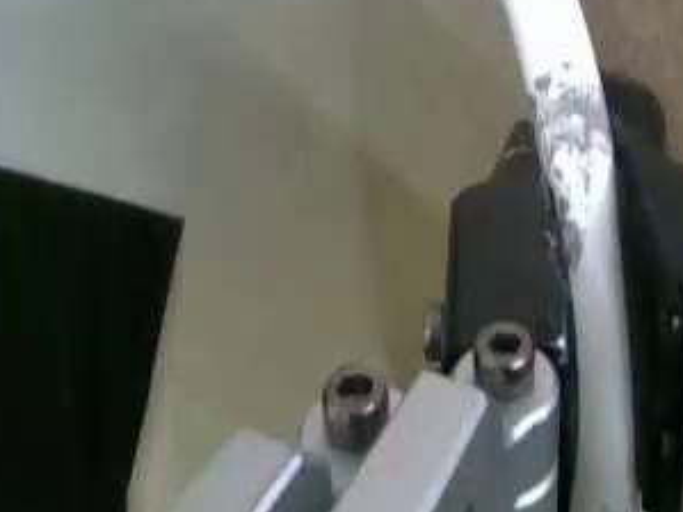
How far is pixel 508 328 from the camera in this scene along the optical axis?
89 millimetres

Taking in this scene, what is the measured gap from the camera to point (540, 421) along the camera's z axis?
0.084m

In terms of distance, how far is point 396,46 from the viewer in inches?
7.25

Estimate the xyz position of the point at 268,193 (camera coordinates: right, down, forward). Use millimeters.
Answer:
(-20, -14, 227)

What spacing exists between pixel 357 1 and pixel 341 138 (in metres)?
0.039

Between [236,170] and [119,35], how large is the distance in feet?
0.135

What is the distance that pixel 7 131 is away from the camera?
0.711 ft

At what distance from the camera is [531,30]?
12.1 centimetres

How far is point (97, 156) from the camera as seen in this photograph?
223 mm

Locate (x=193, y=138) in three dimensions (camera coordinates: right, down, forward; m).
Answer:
(-0.041, -0.026, 0.222)

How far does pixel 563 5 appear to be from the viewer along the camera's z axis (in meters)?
0.121

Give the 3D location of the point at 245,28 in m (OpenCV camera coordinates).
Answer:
(-0.025, -0.045, 0.201)

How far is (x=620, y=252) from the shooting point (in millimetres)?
106

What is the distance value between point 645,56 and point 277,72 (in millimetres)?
251

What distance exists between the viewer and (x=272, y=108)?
0.213 metres
